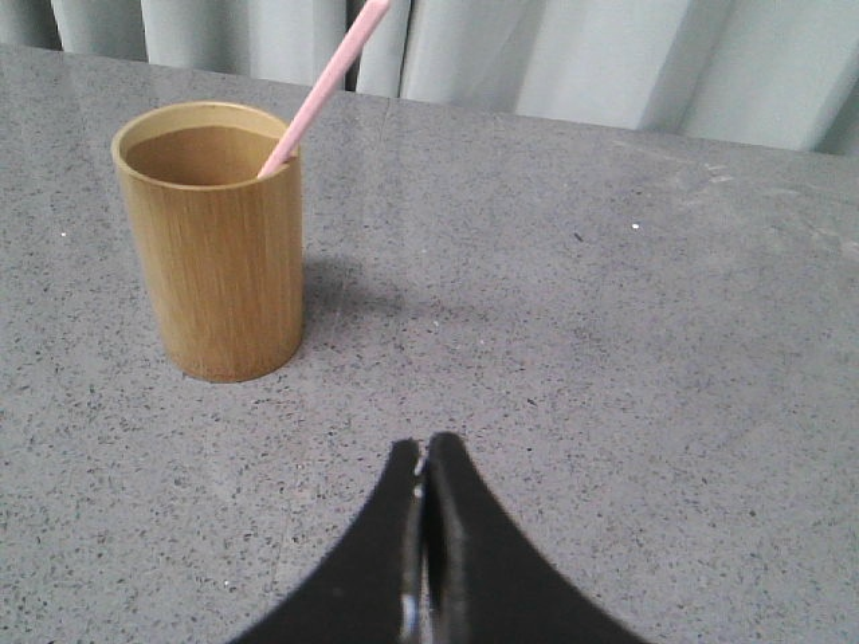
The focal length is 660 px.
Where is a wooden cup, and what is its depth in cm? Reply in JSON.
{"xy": [216, 228], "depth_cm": 29.4}
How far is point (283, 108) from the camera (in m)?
0.599
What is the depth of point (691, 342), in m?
0.437
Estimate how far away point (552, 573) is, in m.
0.073
